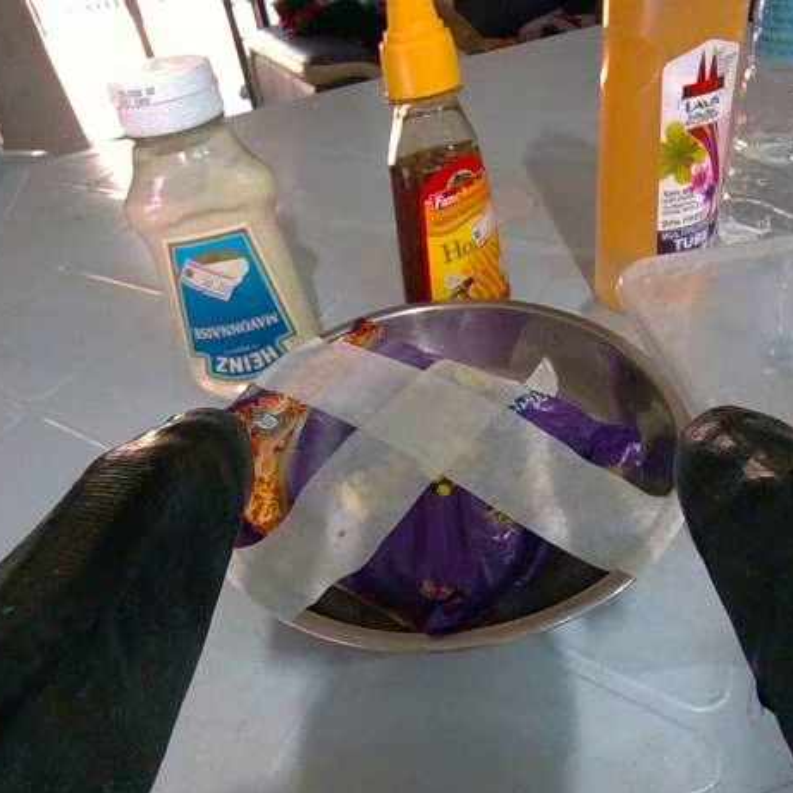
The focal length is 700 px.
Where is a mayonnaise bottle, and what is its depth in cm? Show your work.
Position in the image: (200, 202)
Opposite edges: (148, 246), (274, 194)
Span in the image = √((274 − 148)² + (246 − 194)²) = 136 px
Physical span ≈ 5.4 cm
Distance = focal length × physical span ÷ span in the image = 700 × 5.4 ÷ 136 = 27.8 cm
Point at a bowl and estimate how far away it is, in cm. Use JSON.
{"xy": [497, 336], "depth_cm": 29.8}
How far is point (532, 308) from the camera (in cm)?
29.6
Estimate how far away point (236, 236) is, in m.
0.283
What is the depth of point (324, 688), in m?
0.207
